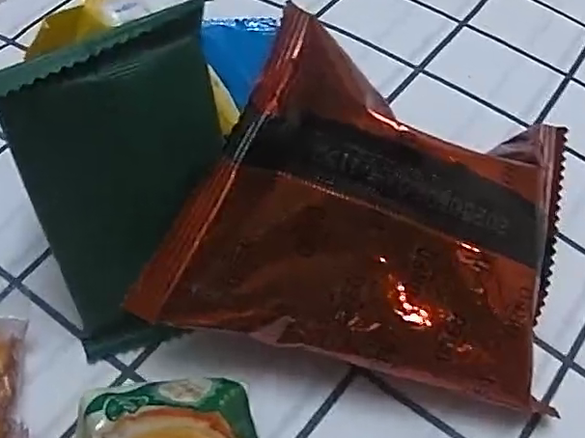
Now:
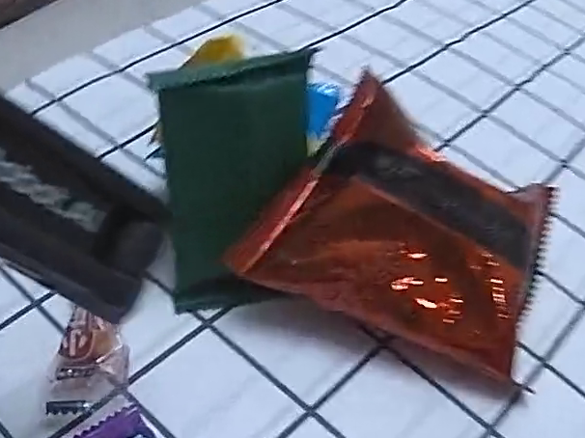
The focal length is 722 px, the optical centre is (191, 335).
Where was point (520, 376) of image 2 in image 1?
[540, 389]
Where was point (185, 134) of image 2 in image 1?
[42, 149]
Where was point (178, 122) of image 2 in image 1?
[28, 135]
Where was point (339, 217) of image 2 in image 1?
[268, 230]
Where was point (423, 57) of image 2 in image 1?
out of view
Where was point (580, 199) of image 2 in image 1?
out of view
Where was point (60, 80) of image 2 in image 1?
out of view
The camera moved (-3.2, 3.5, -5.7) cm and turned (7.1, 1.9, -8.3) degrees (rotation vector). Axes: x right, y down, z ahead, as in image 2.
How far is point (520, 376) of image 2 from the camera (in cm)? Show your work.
In image 1: (540, 389)
Lens distortion: too large to triangulate
Estimated depth ≈ 23.5 cm
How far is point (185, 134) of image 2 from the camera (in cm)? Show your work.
In image 1: (42, 149)
Lens distortion: too large to triangulate
Estimated depth ≈ 21.7 cm
